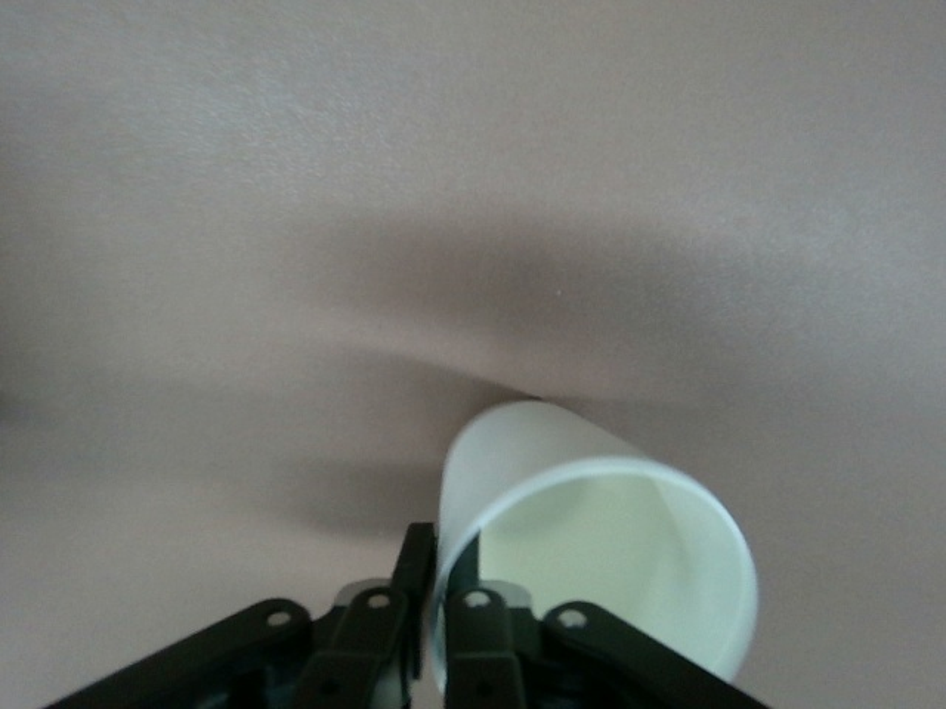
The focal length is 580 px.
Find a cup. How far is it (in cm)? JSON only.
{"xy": [580, 517], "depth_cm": 22.1}
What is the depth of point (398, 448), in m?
0.209
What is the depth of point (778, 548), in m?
0.237
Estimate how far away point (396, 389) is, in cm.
20.3
